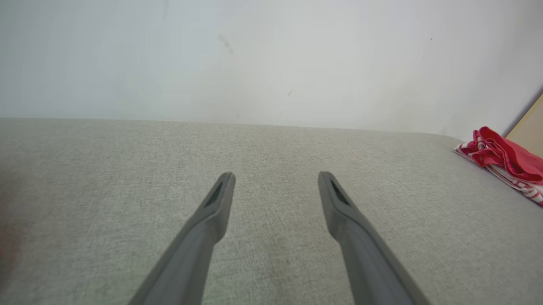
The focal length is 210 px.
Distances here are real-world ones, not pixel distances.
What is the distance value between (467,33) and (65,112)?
100.3 cm

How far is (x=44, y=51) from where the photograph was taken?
309mm

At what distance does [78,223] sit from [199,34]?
1.216 feet

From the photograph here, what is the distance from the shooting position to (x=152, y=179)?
6.03 inches

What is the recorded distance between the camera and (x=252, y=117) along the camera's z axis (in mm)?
498

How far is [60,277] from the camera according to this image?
0.089 meters

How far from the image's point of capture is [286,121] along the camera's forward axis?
536mm

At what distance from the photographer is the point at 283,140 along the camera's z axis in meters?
0.259

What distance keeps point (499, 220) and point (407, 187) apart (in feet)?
0.338

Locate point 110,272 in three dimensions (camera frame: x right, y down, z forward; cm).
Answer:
(-7.6, 5.3, 9.6)

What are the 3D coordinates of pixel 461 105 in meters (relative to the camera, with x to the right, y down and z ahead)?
(0.696, -0.206, 0.721)

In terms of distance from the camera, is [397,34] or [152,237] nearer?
[152,237]

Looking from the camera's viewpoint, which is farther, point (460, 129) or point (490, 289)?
point (460, 129)

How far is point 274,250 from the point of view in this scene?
0.403ft

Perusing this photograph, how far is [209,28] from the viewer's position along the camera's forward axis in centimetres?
36.9

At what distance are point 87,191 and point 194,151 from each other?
8.6 centimetres

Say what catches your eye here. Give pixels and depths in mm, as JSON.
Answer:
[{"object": "pale wall", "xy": [271, 59], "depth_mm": 436}]

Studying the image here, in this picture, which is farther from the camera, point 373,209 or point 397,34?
point 397,34
